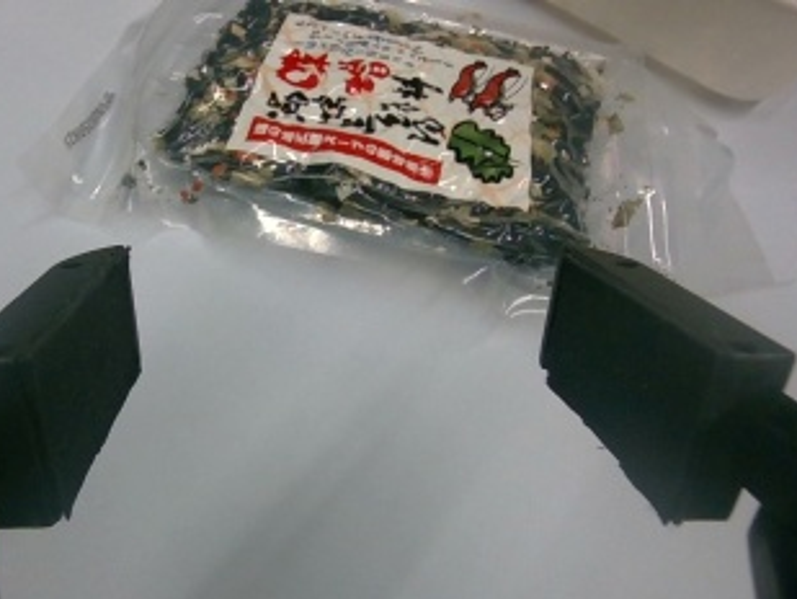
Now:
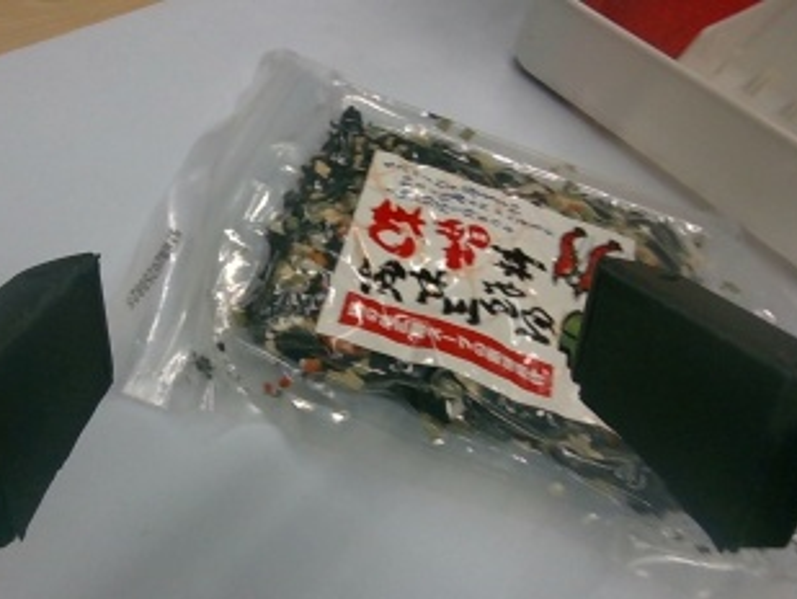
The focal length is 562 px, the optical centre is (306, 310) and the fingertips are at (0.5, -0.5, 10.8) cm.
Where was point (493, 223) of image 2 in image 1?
[395, 60]
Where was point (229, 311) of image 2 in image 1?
[150, 138]
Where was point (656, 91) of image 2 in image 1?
out of view
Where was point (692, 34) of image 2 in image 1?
out of view
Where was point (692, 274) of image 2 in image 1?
[591, 92]
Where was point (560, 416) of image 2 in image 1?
[445, 197]
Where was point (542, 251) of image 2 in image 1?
[441, 79]
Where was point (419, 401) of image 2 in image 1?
[313, 190]
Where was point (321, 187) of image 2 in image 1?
[235, 43]
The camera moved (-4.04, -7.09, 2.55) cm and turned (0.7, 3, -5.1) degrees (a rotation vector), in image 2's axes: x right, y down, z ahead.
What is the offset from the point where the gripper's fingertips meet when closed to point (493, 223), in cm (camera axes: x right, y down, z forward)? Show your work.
Same point in image 1: (395, 60)
Lens distortion: small
Corrected for the turn = (395, 60) rotated by (-0.7, -3, 5.1) degrees = (386, 78)
Disparity in y = 78 − 223 = -145 px
Pixels from centre = 78 − 310 = -232 px
Depth = (focal length × move down − pixels from centre × move ahead) ÷ disparity = (562 × (-7.09) − (-232) × 2.55) ÷ (-145) = (-3984.58 − (-591.6)) ÷ (-145) = -3392.98 ÷ (-145) = 23.4 cm
Right of the camera = (x − centre x) × depth ÷ focal length = (493 − 306) × 23.4 ÷ 562 = 7.8 cm
Down from the camera = (y − centre y) × depth ÷ focal length = (223 − 310) × 23.4 ÷ 562 = -3.6 cm
Offset = (right, down, depth) − fingertips = (7.8, -3.6, 23.4) − (0.5, -0.5, 10.8) = (7.3, -3.1, 12.6) cm
If I closed now, would that point be between the fingertips? no
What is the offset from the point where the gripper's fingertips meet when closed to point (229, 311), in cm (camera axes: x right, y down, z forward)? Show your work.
Same point in image 1: (150, 138)
Lens distortion: small
Corrected for the turn = (150, 138) rotated by (-0.7, -3, 5.1) degrees = (134, 128)
Disparity in y = 128 − 311 = -183 px
Pixels from centre = 128 − 310 = -182 px
Depth = (focal length × move down − pixels from centre × move ahead) ÷ disparity = (562 × (-7.09) − (-182) × 2.55) ÷ (-183) = (-3984.58 − (-464.1)) ÷ (-183) = -3520.48 ÷ (-183) = 19.2 cm
Right of the camera = (x − centre x) × depth ÷ focal length = (229 − 306) × 19.2 ÷ 562 = -2.6 cm
Down from the camera = (y − centre y) × depth ÷ focal length = (311 − 310) × 19.2 ÷ 562 = 0.0 cm
Offset = (right, down, depth) − fingertips = (-2.6, 0.0, 19.2) − (0.5, -0.5, 10.8) = (-3.1, 0.5, 8.4) cm
If I closed now, would that point be between the fingertips? no
